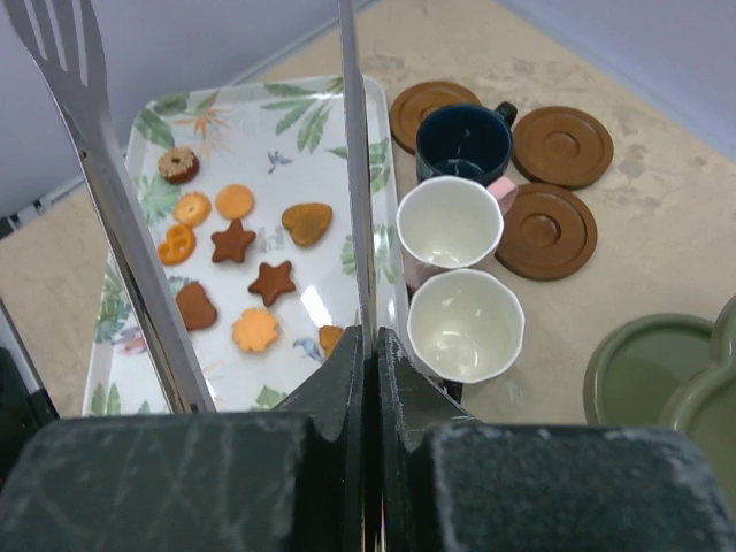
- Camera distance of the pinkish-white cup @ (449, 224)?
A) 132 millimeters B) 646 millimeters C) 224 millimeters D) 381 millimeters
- D)
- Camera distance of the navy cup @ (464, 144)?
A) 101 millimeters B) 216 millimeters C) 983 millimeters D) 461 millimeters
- D)
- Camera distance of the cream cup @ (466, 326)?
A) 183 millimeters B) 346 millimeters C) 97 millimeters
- B)
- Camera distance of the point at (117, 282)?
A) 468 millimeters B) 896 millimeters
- A)
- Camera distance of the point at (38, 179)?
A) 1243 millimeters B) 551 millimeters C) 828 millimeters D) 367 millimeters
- B)
